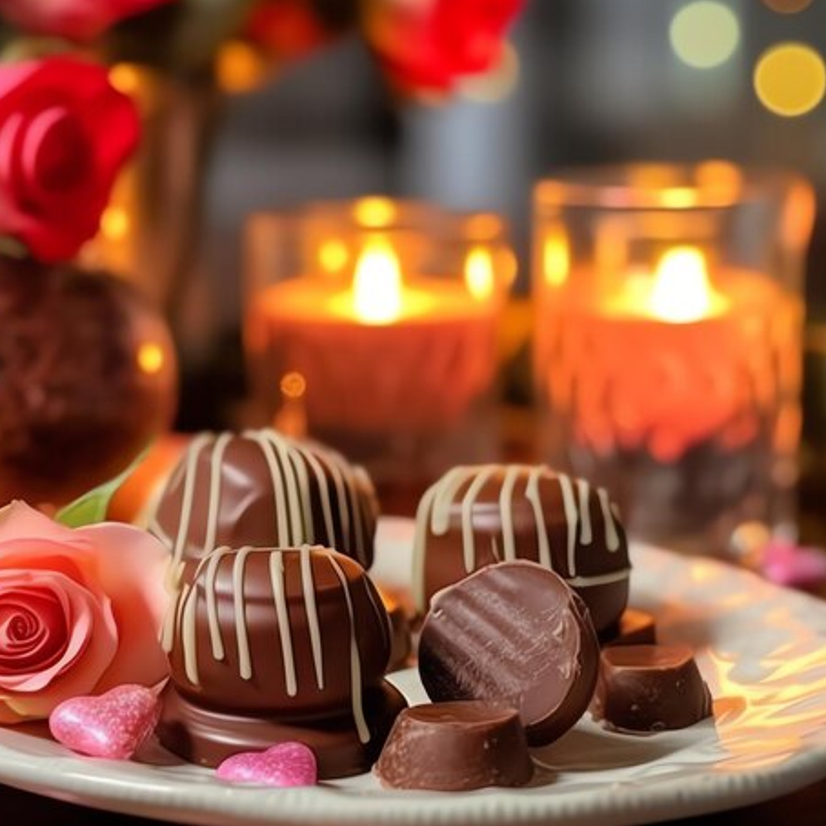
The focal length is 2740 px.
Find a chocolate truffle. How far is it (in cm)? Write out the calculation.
Pixel: (279, 657)
Endpoints: (162, 637), (399, 695)
Apparent span = sqrt((399 - 162)**2 + (695 - 637)**2) = 244 px
Real span ~ 3.9 cm
Depth = focal length * real span / apparent span = 2740 * 3.9 / 244 = 43.8 cm
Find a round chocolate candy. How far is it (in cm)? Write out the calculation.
Pixel: (264, 497)
Endpoints: (159, 495), (375, 501)
Apparent span = sqrt((375 - 159)**2 + (501 - 495)**2) = 216 px
Real span ~ 4.0 cm
Depth = focal length * real span / apparent span = 2740 * 4.0 / 216 = 50.7 cm
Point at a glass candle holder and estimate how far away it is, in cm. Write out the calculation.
Pixel: (675, 344)
Endpoints: (650, 166), (705, 552)
Apparent span = sqrt((705 - 650)**2 + (552 - 166)**2) = 390 px
Real span ~ 9.1 cm
Depth = focal length * real span / apparent span = 2740 * 9.1 / 390 = 63.9 cm
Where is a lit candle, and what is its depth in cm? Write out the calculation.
Pixel: (377, 341)
Endpoints: (250, 352), (495, 328)
Apparent span = sqrt((495 - 250)**2 + (352 - 328)**2) = 246 px
Real span ~ 6.0 cm
Depth = focal length * real span / apparent span = 2740 * 6.0 / 246 = 66.8 cm
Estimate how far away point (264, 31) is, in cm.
68.1
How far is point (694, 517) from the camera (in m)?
0.637
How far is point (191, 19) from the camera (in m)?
0.651
